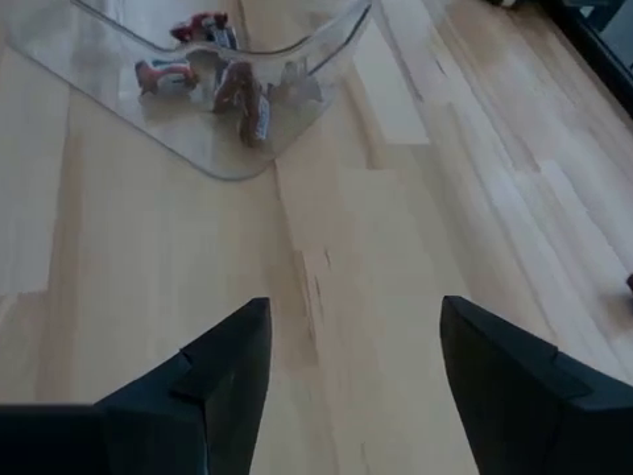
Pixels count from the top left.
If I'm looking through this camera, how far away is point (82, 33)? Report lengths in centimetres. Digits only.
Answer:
33.3
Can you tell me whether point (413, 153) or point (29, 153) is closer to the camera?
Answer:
point (29, 153)
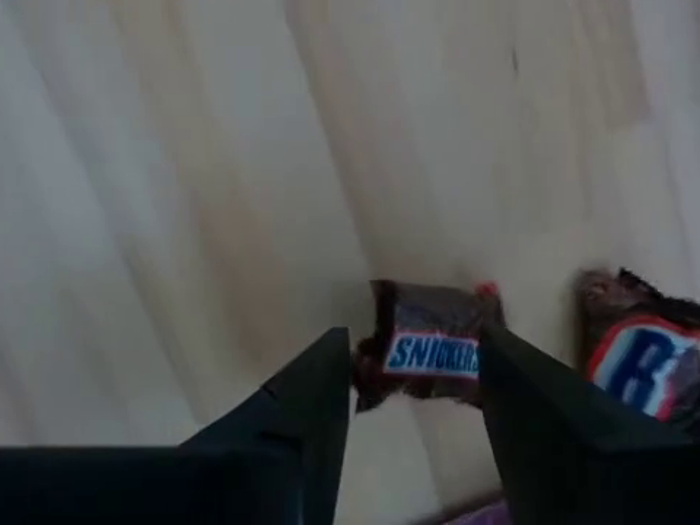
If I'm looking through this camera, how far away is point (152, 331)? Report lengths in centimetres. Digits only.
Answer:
12.1
